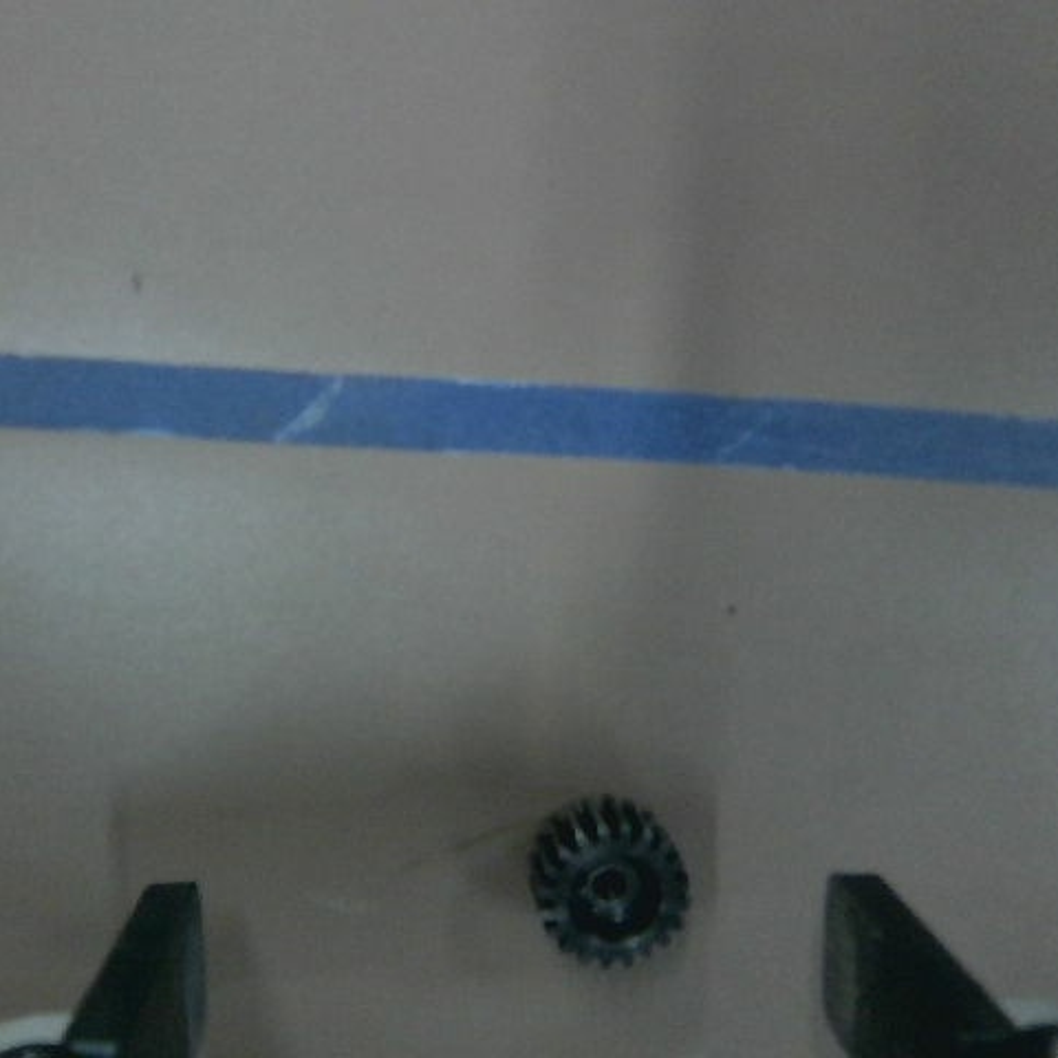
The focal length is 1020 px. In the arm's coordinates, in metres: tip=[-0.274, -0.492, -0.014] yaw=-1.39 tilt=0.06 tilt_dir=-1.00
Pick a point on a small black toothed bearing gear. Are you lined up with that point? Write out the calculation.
Small black toothed bearing gear: pixel (609, 884)
Going straight down, the gripper lands at: (506, 899)
Error right in the picture ≈ 0.014 m
Error up in the picture ≈ 0.008 m
Picture right, in the arm's axes = (cos(yaw), sin(yaw)) = (cos(-1.39), sin(-1.39)) = (0.180, -0.984)
Picture up, in the arm's axes = (-sin(yaw), cos(yaw)) = (0.984, 0.180)
Move = error right × picture right + error up × picture up = 0.014 × (0.180, -0.984) + 0.008 × (0.984, 0.180) = (0.010, -0.012) m
New position = tip + move = (-0.274, -0.492) + (0.010, -0.012) = (-0.264, -0.504) m
Length of the move = √(0.010² + (-0.012)²) = 0.016 m
Lined up (within 0.02 m)? 0.016 < 0.02, so yes
